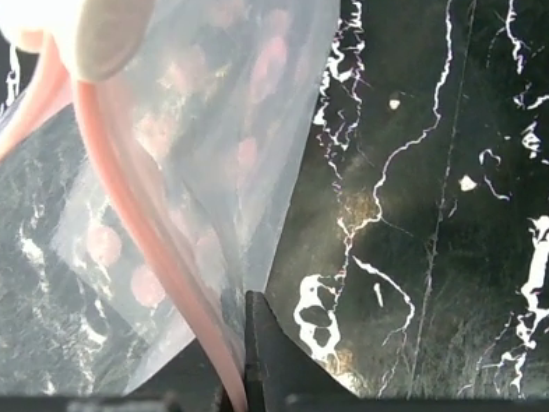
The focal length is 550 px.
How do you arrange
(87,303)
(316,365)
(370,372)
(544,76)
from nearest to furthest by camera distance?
(316,365) < (544,76) < (370,372) < (87,303)

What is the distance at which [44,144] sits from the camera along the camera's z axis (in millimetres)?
364

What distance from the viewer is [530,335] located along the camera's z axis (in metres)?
0.23

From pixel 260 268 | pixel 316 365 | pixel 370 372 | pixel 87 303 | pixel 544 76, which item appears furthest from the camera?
pixel 87 303

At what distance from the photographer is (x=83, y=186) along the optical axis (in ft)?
1.14

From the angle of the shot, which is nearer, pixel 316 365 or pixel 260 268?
pixel 316 365

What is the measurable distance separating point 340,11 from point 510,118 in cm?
9.3

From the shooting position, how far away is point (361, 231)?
26.5 cm

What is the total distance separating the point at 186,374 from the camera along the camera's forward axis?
87 millimetres

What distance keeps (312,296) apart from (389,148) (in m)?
0.08

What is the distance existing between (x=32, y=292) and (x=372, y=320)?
0.784 ft

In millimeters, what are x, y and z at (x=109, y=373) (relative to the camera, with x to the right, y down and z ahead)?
(-107, 109, 345)

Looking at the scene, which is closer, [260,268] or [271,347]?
[271,347]

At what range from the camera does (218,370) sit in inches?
3.53

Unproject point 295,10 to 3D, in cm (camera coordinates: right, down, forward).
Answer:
(1.0, -9.6, 27.4)

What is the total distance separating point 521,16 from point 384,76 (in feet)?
0.20

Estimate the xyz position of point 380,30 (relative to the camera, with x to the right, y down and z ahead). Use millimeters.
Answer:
(48, -81, 258)

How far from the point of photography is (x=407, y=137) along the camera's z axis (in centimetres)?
25.4

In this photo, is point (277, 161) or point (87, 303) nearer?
point (277, 161)

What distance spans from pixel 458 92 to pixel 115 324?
24.0 centimetres

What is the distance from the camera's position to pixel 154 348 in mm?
327

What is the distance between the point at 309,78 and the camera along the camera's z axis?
27.3 cm

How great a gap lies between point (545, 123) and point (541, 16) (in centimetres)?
4.3
